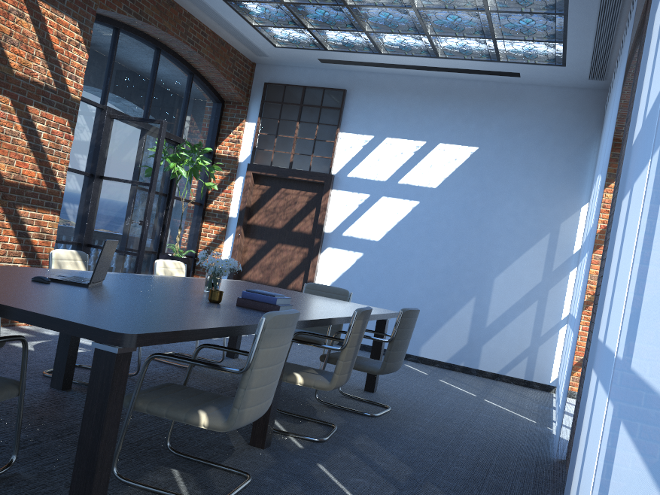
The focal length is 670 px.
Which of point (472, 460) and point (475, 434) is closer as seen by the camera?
point (472, 460)

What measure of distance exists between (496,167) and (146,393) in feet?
22.7

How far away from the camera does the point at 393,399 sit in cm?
630

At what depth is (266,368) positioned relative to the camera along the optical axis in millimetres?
3119

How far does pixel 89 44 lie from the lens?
6.92 meters

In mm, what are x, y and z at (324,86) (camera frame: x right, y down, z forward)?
(-80, -2415, 10018)

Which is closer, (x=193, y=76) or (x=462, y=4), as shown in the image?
(x=462, y=4)

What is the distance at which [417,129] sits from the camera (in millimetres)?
9509

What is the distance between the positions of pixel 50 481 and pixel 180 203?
7217mm

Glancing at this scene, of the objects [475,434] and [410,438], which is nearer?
[410,438]

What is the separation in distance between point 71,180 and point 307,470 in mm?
5246

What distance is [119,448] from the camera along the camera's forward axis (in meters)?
3.09

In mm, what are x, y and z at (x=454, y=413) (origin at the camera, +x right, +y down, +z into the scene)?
(1159, 1540, 6180)

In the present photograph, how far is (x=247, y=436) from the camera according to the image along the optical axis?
4.22 metres

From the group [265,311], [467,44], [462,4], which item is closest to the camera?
[265,311]

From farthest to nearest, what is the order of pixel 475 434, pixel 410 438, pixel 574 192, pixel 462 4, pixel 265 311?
pixel 574 192 > pixel 462 4 > pixel 475 434 > pixel 410 438 > pixel 265 311

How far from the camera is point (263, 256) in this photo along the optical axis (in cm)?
1019

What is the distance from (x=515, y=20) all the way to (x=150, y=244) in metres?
5.54

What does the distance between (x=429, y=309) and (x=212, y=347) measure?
604cm

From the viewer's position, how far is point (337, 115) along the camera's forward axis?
32.4 feet

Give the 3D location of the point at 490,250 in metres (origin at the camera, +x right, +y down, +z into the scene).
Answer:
(2.17, 0.04, 9.06)

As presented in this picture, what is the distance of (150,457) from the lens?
3.52 metres

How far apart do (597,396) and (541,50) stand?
6254 millimetres
